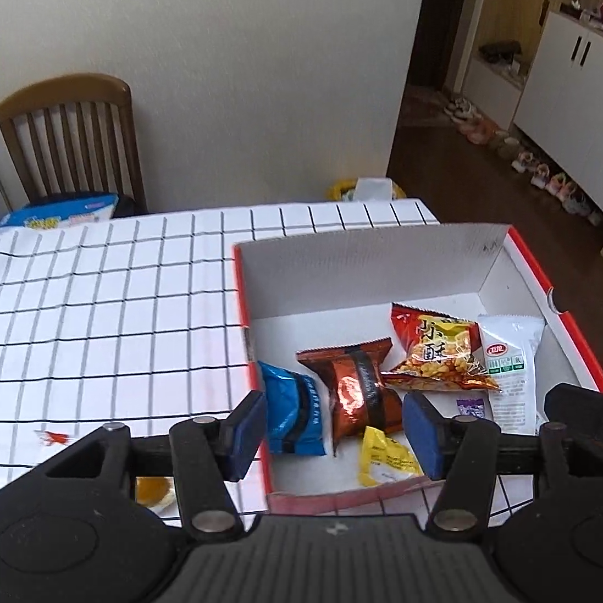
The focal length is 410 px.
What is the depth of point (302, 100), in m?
1.09
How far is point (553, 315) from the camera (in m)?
0.34
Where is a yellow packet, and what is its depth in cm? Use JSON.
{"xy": [383, 462], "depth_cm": 29.8}
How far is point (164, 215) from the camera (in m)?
0.50
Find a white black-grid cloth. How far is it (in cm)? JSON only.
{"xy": [29, 333], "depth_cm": 36.8}
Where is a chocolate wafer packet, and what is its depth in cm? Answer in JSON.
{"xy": [362, 402], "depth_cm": 32.2}
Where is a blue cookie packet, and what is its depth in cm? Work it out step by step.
Location: (292, 395)
Edges: (287, 370), (298, 454)
Span in the image = sqrt((298 - 287)^2 + (454 - 370)^2) = 85 px
Real span ≈ 6.8 cm
Depth = focal length * real span / span in the image = 410 * 6.8 / 85 = 32.8 cm
